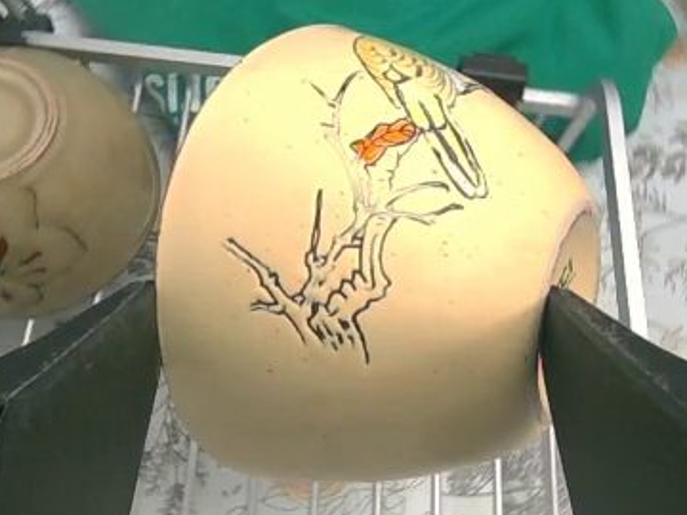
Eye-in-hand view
Q: I wonder if point 27,79 is further away from the camera than point 434,233.
A: Yes
Q: I wonder if point 50,88 is further away from the camera than the beige bowl at 373,227.
A: Yes
Q: I wonder if point 405,485 is further away from the camera than point 462,222.
A: Yes
